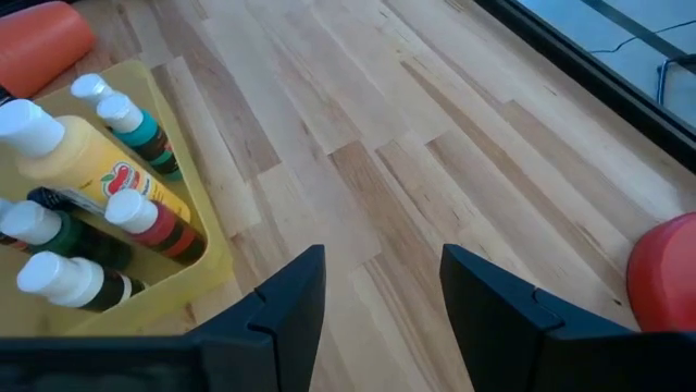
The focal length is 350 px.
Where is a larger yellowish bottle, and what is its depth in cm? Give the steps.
Position in the image: (71, 159)
Opposite edges: (74, 201), (108, 139)
Apparent span = sqrt((108 - 74)**2 + (201 - 139)**2) = 71 px
True span ~ 4.8 cm
Depth = focal length * true span / apparent span = 350 * 4.8 / 71 = 23.7 cm
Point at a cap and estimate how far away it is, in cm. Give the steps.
Position in the image: (33, 131)
Opposite edges: (15, 147), (40, 108)
Apparent span = sqrt((40 - 15)**2 + (147 - 108)**2) = 46 px
True span ~ 2.7 cm
Depth = focal length * true span / apparent span = 350 * 2.7 / 46 = 20.5 cm
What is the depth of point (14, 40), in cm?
40.5
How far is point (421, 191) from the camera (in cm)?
33.9
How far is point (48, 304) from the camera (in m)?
0.32
